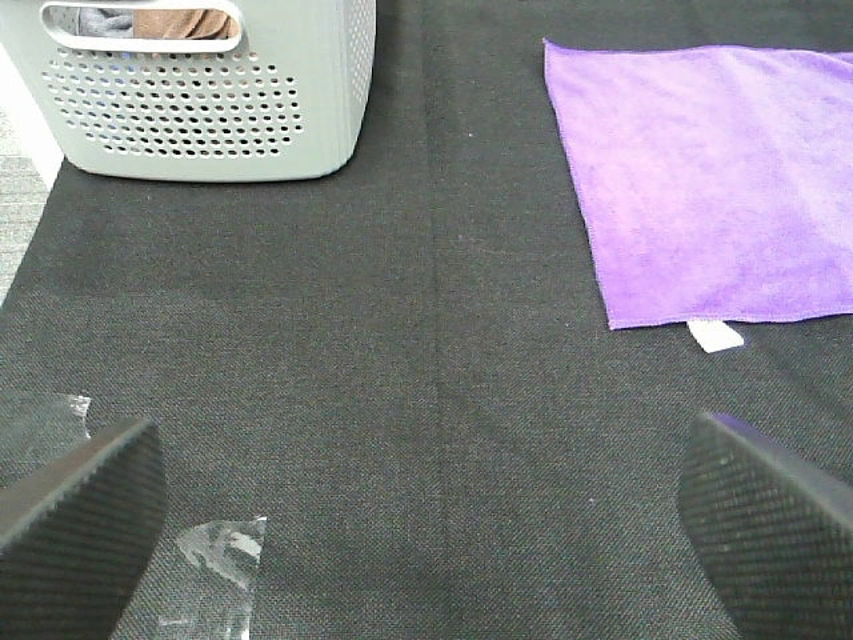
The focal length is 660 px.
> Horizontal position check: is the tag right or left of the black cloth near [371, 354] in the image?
right
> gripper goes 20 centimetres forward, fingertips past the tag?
no
